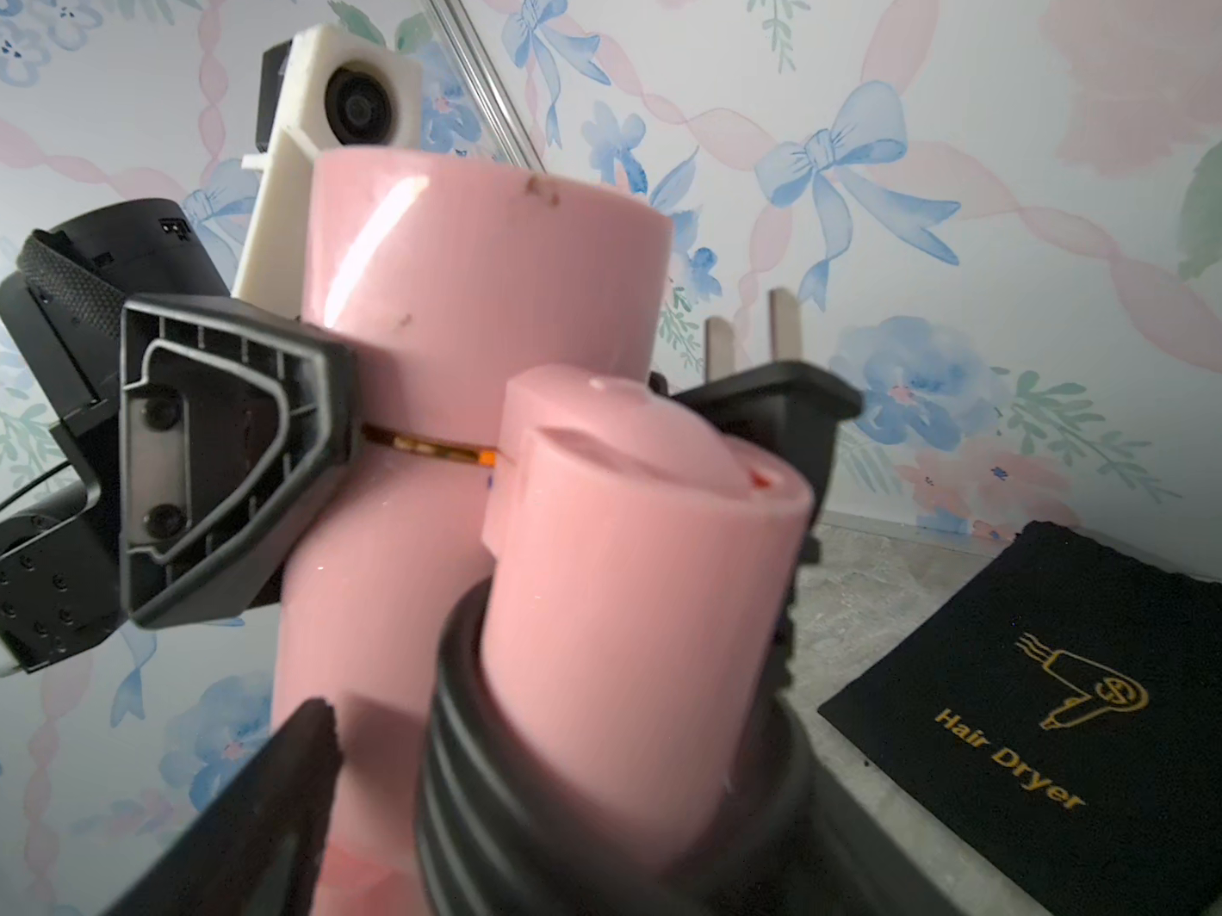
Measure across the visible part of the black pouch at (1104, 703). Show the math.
Actual span ≈ 24.6 cm
Edge pixels: (980, 853), (1206, 583)
Span in pixels = sqrt((1206 - 980)^2 + (853 - 583)^2) = 352 px
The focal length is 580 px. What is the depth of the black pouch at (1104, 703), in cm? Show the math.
Depth = focal length * actual span / span in pixels = 580 * 24.6 / 352 = 40.5 cm
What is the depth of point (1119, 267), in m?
0.366
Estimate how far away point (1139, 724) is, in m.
0.375
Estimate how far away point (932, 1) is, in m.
0.383
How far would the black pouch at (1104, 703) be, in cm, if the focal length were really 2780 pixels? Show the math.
Depth = focal length * actual span / span in pixels = 2780 * 24.6 / 352 = 194.3 cm
